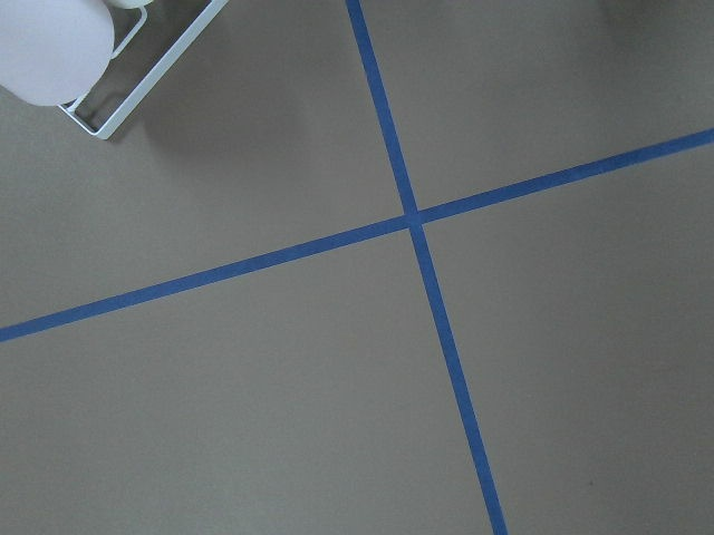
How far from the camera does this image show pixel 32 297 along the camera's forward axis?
0.389 meters

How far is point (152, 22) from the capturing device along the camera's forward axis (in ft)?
1.237

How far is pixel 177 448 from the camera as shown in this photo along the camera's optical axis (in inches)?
15.19

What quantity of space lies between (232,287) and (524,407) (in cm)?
22.9

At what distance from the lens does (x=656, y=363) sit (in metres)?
0.368

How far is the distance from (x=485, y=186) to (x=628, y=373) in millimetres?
168

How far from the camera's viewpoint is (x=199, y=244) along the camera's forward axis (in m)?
0.383

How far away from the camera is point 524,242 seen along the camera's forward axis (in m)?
0.371

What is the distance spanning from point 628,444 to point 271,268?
0.938ft

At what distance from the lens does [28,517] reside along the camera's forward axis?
392 millimetres

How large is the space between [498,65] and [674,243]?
178 mm

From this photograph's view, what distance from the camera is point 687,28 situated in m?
0.364

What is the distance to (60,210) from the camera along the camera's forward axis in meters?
0.387

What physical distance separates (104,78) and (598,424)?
1.434ft

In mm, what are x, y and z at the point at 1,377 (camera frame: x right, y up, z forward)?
(-270, -81, 391)

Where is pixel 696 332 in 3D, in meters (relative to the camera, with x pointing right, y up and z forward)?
(0.240, -0.044, 0.366)

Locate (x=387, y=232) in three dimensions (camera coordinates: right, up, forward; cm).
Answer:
(2.2, 2.8, 37.6)

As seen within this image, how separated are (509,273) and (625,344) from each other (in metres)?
0.096
